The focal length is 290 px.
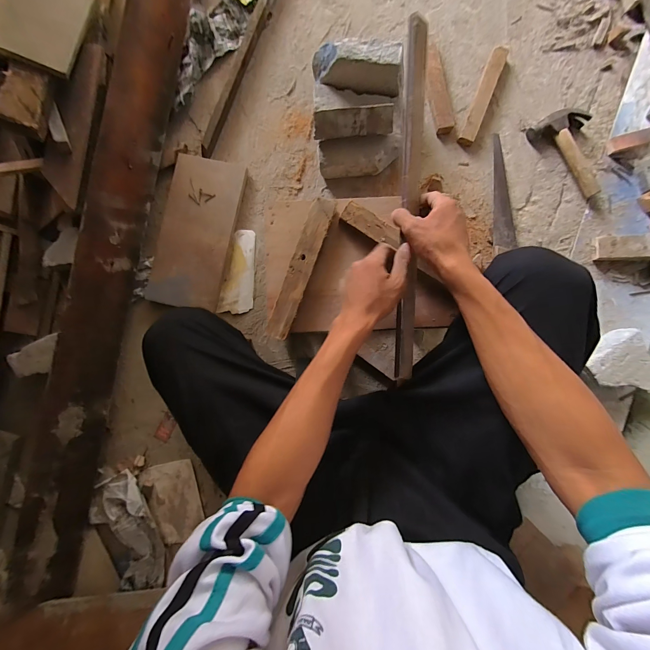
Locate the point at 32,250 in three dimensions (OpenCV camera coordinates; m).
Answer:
(-0.723, -0.185, 0.709)

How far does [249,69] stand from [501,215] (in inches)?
29.30

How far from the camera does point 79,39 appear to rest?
2.062ft

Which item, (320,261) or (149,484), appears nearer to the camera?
(320,261)

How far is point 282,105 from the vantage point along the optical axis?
0.735 m

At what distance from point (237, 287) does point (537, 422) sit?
25.03 inches

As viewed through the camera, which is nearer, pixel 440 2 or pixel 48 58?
pixel 48 58

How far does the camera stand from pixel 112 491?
26.86 inches

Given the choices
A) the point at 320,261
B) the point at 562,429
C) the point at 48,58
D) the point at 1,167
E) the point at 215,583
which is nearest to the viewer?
the point at 215,583

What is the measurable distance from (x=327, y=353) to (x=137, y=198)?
0.676m

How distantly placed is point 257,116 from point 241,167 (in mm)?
145

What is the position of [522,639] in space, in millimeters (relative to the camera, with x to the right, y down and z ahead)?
(138, 220, 201)

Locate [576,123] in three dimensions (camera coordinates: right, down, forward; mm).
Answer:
(592, -473, 673)

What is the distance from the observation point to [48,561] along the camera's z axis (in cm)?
63.5

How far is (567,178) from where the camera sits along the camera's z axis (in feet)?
2.256

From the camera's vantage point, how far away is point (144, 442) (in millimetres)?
706

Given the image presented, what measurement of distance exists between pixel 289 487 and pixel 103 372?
2.020 ft

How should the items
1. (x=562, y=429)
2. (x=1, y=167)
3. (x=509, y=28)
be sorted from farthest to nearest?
(x=509, y=28), (x=1, y=167), (x=562, y=429)

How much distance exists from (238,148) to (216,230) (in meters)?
0.232

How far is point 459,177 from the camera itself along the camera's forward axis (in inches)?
27.71

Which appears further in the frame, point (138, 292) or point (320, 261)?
point (138, 292)

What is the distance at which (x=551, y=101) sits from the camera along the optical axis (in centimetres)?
69.6

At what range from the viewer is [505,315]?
1.012ft
